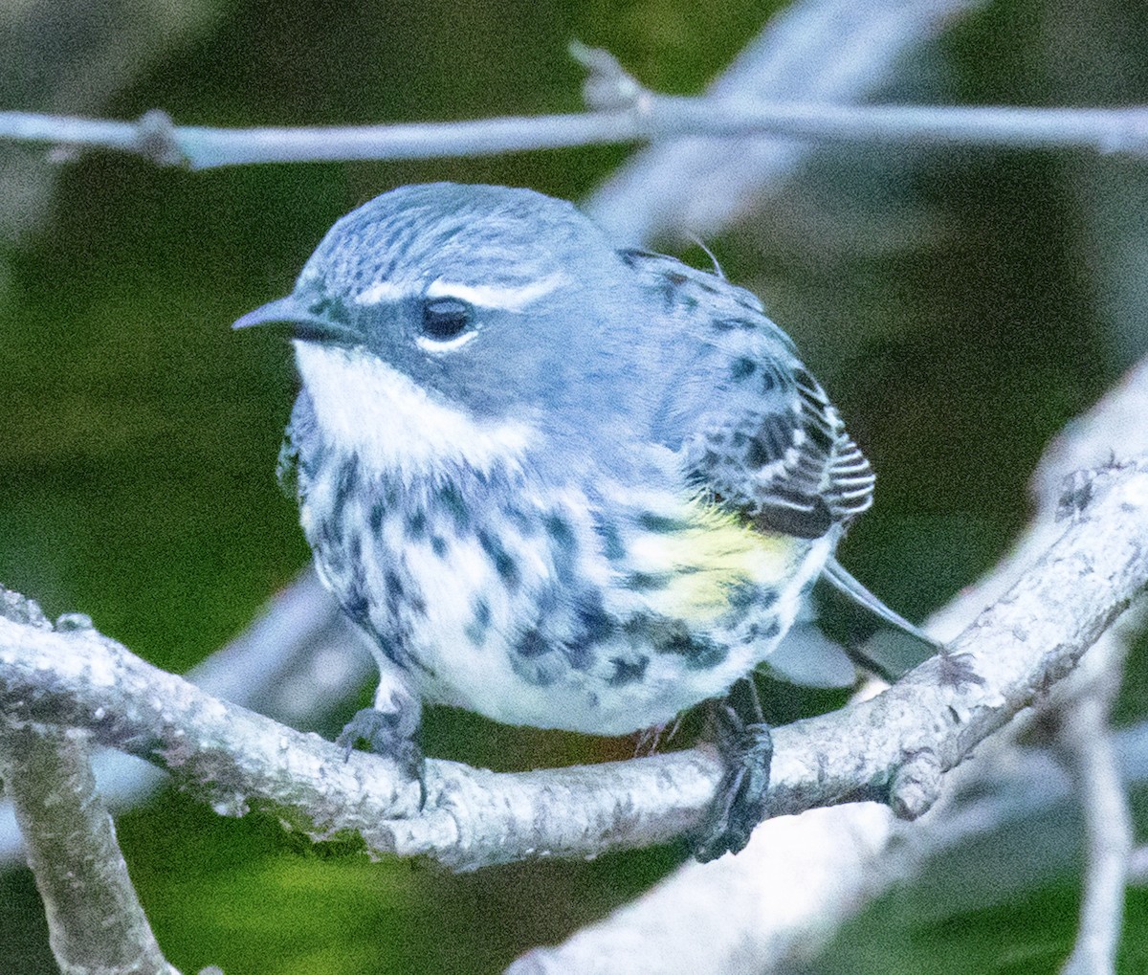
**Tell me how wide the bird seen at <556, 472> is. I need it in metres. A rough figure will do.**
0.05 meters.

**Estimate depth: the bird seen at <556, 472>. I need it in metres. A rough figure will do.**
0.18 meters.

